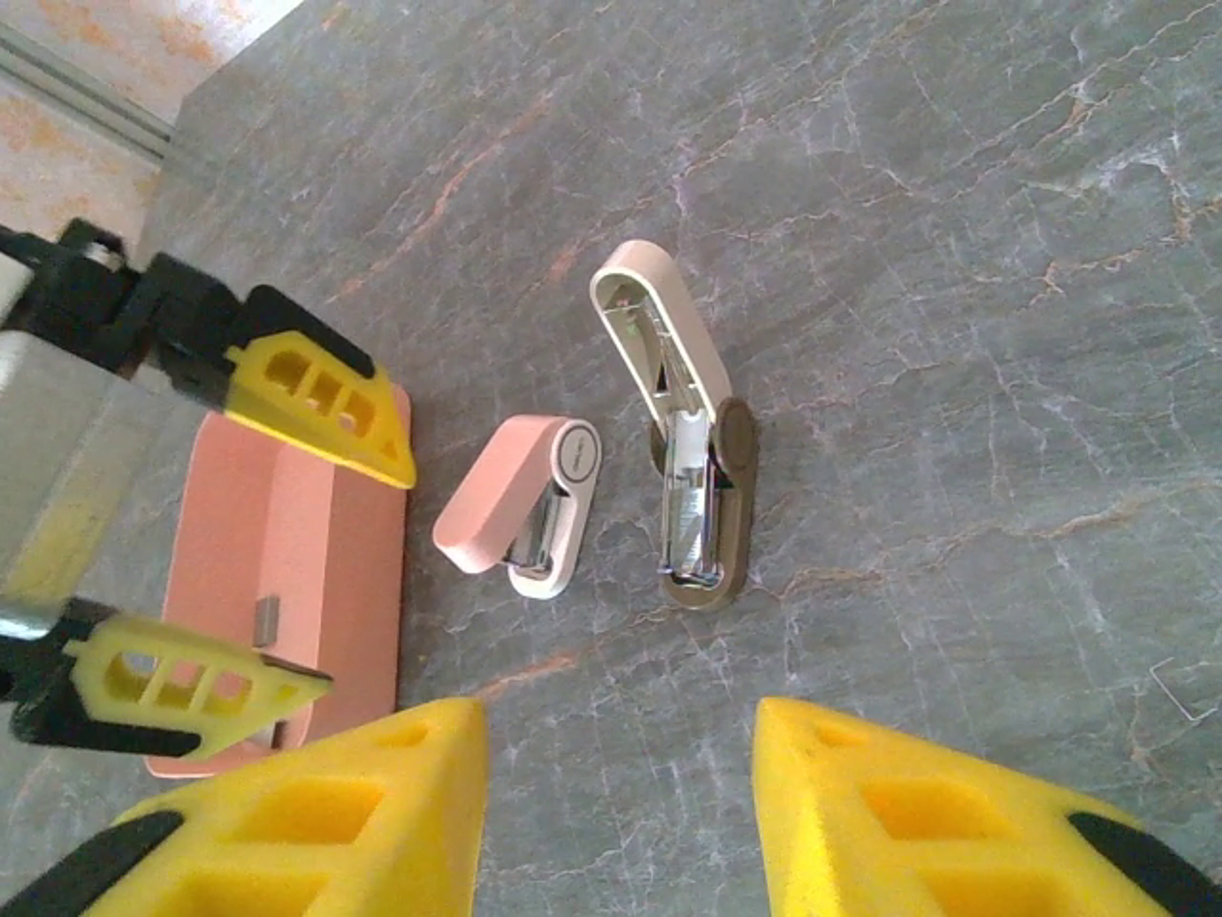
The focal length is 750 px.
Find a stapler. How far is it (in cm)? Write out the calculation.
Location: (701, 434)
Edges: (643, 242), (731, 598)
Size in the image = √((731 - 643)² + (598 - 242)²) = 367 px
Actual size ≈ 10.9 cm
Depth = focal length · actual size / size in the image = 750 · 10.9 / 367 = 22.3 cm
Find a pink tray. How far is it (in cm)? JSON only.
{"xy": [302, 530], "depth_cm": 38.4}
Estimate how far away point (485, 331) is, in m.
0.345
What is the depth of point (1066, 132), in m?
0.214
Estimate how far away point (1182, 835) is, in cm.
15.7
